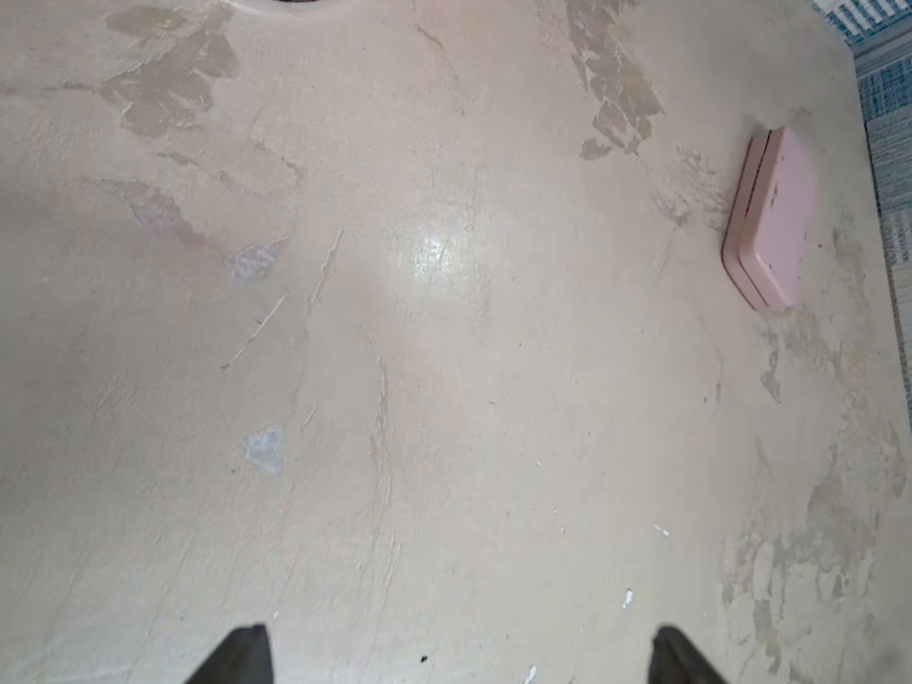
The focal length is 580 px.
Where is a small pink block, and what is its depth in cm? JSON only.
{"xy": [775, 207], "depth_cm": 47.0}
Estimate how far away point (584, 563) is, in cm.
31.7
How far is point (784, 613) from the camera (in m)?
0.430
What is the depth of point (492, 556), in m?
0.282
